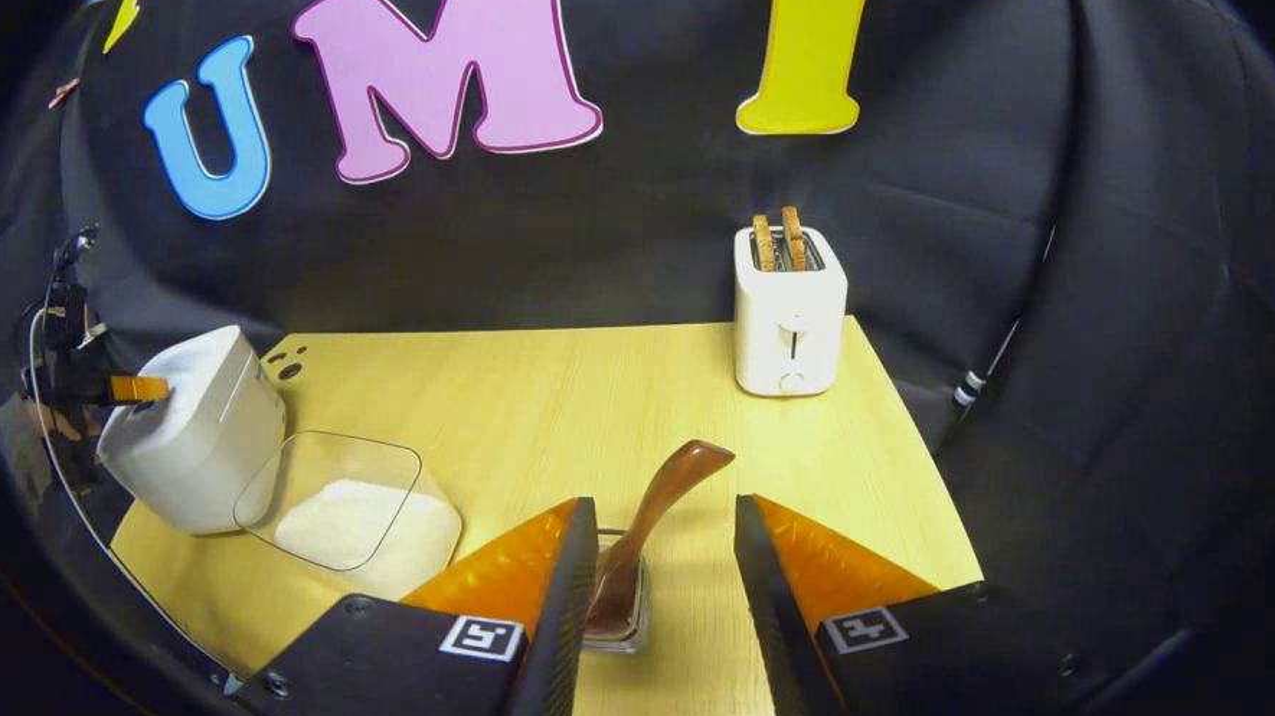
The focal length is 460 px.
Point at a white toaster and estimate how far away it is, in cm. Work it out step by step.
Pixel: (787, 313)
Edge pixels: (735, 311), (843, 311)
Size in the image = 843 - 735 = 108 px
Actual size ~ 11.8 cm
Depth = focal length * actual size / size in the image = 460 * 11.8 / 108 = 50.3 cm
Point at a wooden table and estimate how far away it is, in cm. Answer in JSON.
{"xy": [529, 414], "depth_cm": 55.3}
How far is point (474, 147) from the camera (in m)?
0.489
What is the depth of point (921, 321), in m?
0.597
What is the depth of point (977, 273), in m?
0.516
